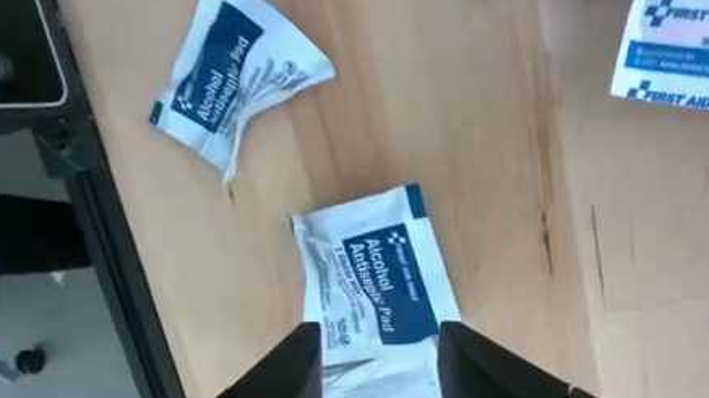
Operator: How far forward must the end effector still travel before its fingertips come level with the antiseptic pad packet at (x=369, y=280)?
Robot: 1.9 in
